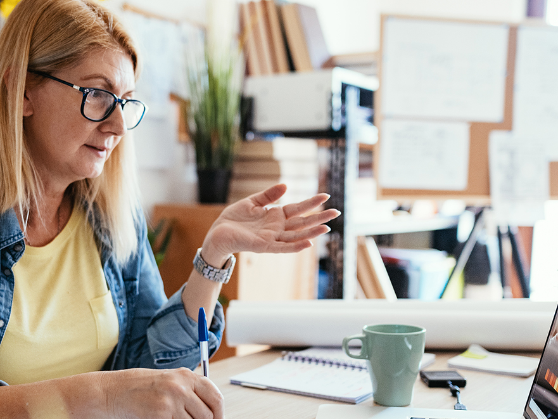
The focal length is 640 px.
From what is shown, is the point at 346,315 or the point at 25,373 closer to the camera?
the point at 25,373

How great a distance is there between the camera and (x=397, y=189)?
2.29 metres

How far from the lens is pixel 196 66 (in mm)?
2375

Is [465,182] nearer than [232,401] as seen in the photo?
No

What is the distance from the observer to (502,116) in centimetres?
234

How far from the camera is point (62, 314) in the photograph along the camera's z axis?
1.02 meters

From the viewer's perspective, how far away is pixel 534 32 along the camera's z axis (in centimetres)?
237

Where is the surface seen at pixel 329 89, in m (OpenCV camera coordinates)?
(0.17, -0.42, 2.29)

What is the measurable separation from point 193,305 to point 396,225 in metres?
1.75

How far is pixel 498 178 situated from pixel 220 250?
1564 mm

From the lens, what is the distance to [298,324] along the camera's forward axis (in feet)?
3.81

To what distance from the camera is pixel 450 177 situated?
2.30 metres

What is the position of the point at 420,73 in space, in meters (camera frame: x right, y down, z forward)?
(0.49, -0.47, 2.28)

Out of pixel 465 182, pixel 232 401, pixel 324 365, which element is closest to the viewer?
pixel 232 401

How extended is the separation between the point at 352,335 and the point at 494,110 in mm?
1473

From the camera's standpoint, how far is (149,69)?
233 cm

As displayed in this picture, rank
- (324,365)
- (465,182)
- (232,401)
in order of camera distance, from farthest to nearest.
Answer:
(465,182)
(324,365)
(232,401)

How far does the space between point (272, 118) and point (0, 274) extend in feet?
5.36

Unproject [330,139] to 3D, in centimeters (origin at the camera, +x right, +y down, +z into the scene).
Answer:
(19, -26, 240)

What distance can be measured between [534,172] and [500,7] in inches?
58.4

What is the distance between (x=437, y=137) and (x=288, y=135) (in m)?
0.57

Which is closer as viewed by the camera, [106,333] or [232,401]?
[232,401]

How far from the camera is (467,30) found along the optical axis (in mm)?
2326
